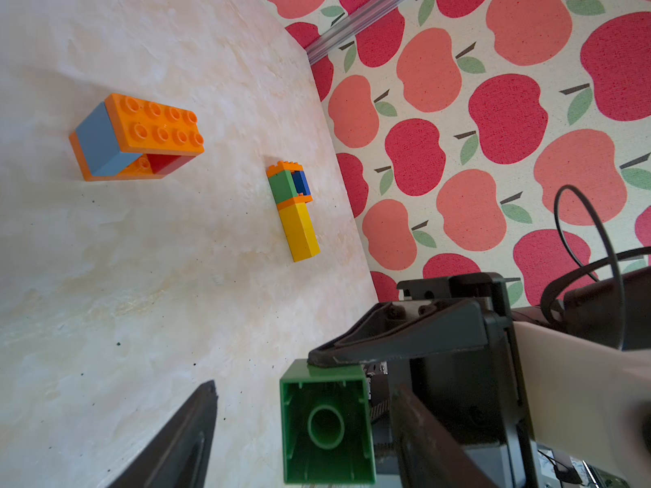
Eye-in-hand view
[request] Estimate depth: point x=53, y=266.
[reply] About 6.1in from the camera.
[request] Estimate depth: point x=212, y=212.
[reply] About 11.2in from the camera.
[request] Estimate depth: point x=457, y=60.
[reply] About 26.5in from the camera.
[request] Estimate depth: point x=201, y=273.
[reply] About 9.9in from the camera.
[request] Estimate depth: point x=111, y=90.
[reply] About 8.4in from the camera.
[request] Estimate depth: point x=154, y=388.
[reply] About 7.5in from the camera.
